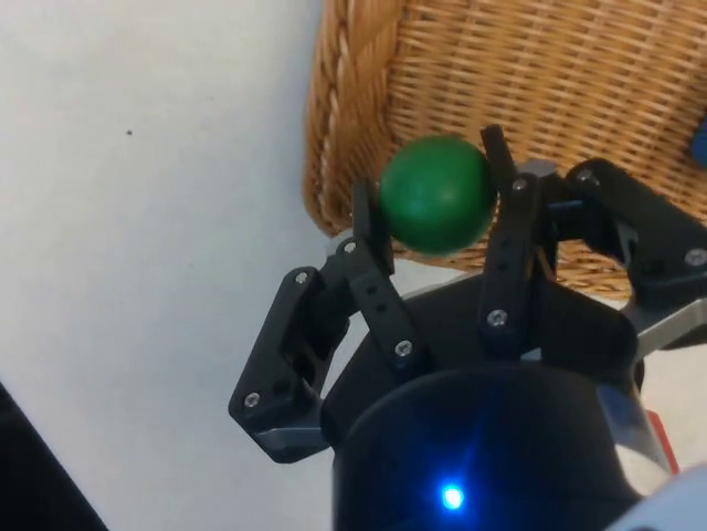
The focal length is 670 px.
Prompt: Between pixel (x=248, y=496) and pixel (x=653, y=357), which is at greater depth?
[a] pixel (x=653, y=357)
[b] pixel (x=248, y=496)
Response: [b]

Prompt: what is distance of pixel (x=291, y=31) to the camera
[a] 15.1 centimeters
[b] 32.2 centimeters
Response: [b]

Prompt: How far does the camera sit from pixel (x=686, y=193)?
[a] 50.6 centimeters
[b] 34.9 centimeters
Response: [b]

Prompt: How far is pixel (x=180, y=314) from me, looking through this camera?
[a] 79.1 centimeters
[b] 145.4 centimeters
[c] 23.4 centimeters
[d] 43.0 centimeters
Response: [d]

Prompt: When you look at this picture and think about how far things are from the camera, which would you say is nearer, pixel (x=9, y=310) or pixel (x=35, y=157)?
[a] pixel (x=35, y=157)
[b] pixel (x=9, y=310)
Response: [a]

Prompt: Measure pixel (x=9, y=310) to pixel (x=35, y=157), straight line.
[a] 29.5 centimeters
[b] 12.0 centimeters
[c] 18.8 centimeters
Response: [b]

